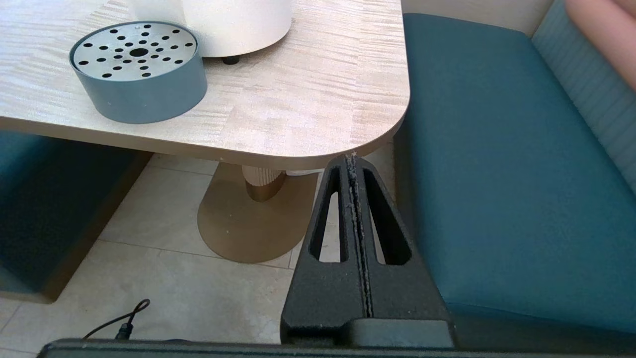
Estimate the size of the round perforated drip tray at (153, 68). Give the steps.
Real size ≈ 11.2 cm
Edge pixels: (84, 85), (200, 58)
Apparent size = √((200 - 84)² + (85 - 58)²) = 119 px
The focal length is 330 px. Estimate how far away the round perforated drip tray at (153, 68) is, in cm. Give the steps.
Distance from the camera = focal length × real size / apparent size = 330 × 11.2 / 119 = 31.1 cm
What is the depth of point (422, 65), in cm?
104.3
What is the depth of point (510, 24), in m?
1.289
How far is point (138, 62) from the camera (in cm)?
32.5
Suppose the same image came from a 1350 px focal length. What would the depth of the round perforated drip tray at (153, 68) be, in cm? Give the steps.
Distance from the camera = focal length × real size / apparent size = 1350 × 11.2 / 119 = 127.1 cm
